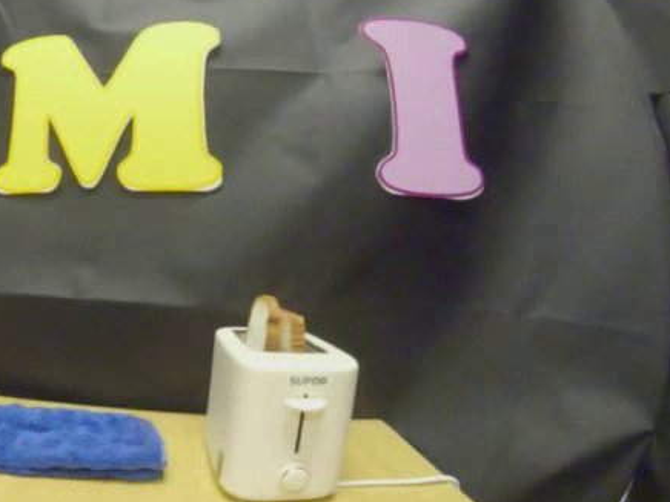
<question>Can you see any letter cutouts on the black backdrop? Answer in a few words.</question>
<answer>Yes, on the backdrop.</answer>
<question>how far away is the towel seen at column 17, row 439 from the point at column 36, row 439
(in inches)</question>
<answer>0.9 in</answer>
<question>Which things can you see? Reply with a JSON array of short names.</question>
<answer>["toaster", "bread", "blue cloth", "table", "yellow letter M", "purple letter I", "black backdrop", "white cord"]</answer>
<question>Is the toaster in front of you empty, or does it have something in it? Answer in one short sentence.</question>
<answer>The toaster has bread sticking out of its top.</answer>
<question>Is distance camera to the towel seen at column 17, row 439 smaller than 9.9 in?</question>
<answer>No</answer>
